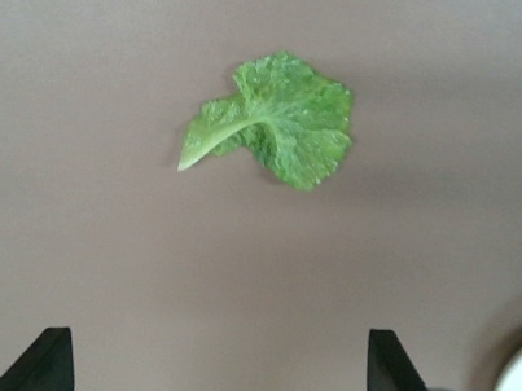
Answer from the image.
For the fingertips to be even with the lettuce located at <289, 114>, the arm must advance 31.6 cm.
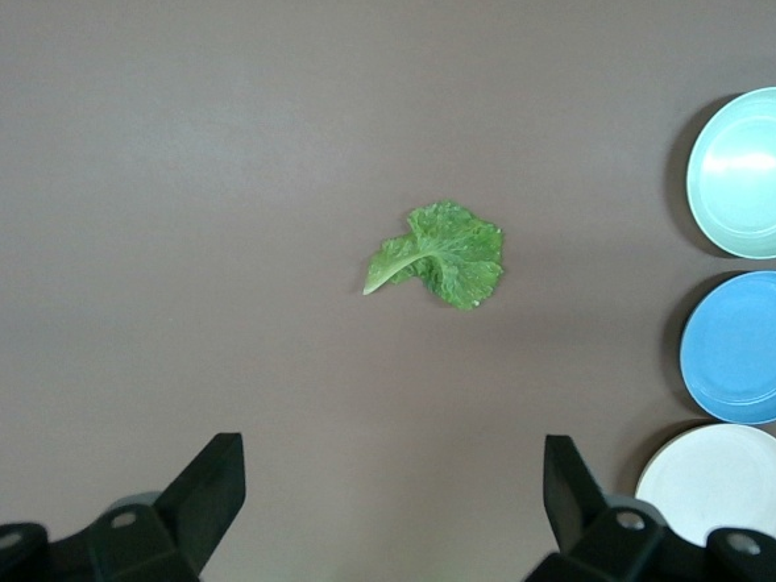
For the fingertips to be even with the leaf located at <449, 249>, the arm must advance 43.9 cm.
